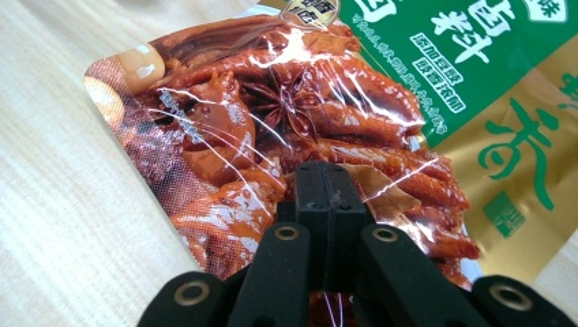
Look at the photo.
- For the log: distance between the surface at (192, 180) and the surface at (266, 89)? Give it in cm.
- ~4 cm
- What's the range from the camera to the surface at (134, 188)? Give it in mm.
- ~111 mm
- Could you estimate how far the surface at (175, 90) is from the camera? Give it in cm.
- ~11 cm
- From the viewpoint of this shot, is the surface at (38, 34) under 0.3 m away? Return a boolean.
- True
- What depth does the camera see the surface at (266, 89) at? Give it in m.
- ~0.12 m
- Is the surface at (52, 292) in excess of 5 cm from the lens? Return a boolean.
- True
